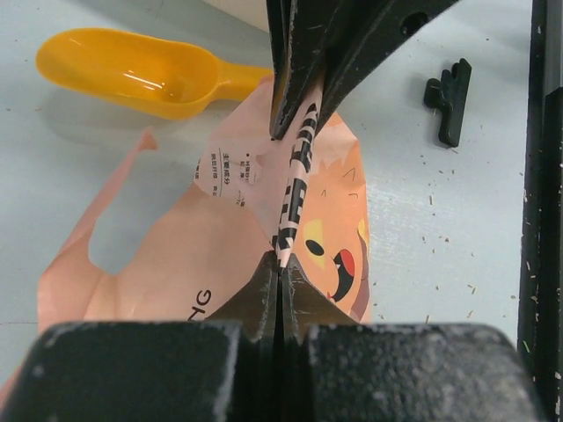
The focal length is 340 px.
| the surface at (459, 21) ↔ the surface at (136, 184) distance | 386 mm. |
| d(the surface at (490, 83), the surface at (518, 85)) | 38 mm. |
| the surface at (459, 21) depth estimate | 389 mm. |
